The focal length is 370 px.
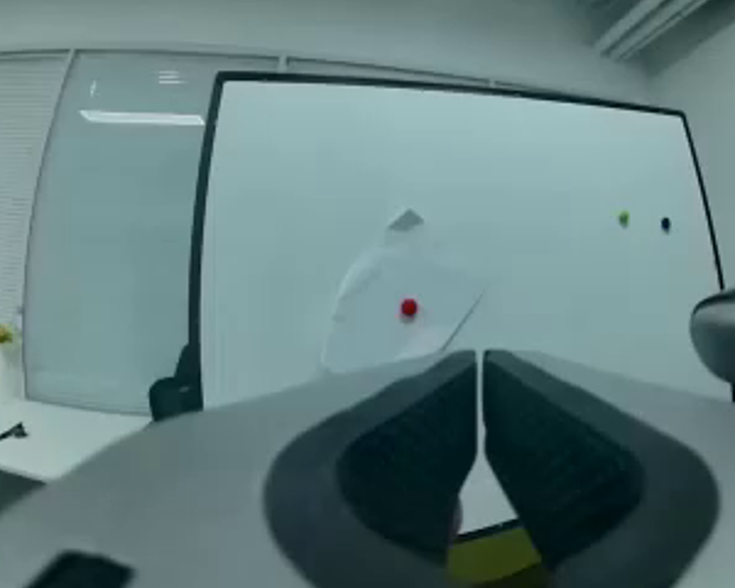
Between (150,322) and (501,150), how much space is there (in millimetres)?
1440

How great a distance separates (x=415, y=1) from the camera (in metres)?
1.56

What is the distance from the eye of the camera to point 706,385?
697mm

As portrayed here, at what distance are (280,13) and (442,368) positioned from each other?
198.8 cm

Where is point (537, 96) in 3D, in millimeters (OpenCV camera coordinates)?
(371, -432, 680)

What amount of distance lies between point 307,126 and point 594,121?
65.5 cm

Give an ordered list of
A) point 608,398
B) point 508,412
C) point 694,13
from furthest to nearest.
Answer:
point 694,13, point 508,412, point 608,398

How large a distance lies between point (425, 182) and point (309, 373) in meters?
0.39

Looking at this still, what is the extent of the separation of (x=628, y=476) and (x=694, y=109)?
274.7cm

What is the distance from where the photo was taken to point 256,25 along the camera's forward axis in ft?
4.87

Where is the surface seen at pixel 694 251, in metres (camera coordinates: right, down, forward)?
(0.802, -0.054, 0.700)

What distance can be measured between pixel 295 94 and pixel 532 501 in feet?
2.39

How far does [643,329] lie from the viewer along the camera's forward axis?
2.257ft

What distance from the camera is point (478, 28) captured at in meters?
1.61

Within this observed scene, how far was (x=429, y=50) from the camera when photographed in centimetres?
158.5

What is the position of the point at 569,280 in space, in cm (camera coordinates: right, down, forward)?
(39.8, -1.0, 67.8)

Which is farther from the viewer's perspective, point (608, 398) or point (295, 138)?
point (295, 138)

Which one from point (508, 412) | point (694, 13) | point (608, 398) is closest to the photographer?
point (608, 398)

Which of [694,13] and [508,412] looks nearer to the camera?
[508,412]

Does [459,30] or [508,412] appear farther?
[459,30]

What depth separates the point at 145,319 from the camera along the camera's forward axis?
1.48 m

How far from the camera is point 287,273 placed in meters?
0.65

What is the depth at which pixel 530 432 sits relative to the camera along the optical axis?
0.09 metres
